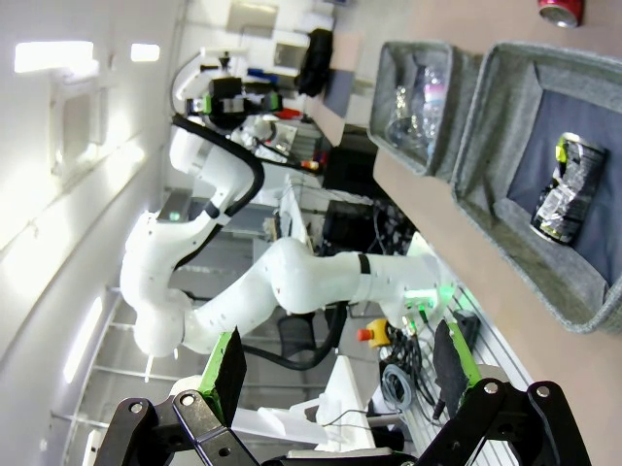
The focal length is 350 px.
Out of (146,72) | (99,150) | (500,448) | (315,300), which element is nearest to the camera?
(500,448)

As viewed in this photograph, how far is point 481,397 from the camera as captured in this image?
87 mm

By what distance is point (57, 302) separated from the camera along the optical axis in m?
2.14

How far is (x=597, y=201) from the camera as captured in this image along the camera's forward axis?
10.94 inches

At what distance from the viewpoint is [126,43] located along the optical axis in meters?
2.70

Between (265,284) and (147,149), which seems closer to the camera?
(265,284)

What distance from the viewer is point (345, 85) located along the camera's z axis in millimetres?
1611

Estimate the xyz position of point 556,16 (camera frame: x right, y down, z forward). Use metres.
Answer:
(0.295, -0.270, 0.288)

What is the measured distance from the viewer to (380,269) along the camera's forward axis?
791 millimetres

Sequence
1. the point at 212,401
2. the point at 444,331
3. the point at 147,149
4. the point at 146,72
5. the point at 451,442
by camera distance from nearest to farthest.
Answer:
the point at 451,442, the point at 212,401, the point at 444,331, the point at 146,72, the point at 147,149

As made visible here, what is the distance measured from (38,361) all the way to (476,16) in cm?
280.3

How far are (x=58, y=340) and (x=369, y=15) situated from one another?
12.586 ft

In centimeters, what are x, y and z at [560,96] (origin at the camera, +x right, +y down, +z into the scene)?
(29.7, -17.1, 32.3)

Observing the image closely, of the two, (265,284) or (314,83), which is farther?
(314,83)

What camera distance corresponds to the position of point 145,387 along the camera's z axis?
8.322ft

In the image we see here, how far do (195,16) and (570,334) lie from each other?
4872 millimetres

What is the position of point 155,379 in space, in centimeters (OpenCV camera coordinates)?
(-127.1, 114.2, 263.2)

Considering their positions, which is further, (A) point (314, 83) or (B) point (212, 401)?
(A) point (314, 83)

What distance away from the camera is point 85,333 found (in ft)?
8.34

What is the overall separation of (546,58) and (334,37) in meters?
1.70

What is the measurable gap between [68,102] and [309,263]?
7.774ft

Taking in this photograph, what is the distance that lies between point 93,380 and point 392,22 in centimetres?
375.8

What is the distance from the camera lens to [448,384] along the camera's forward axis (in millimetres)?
115
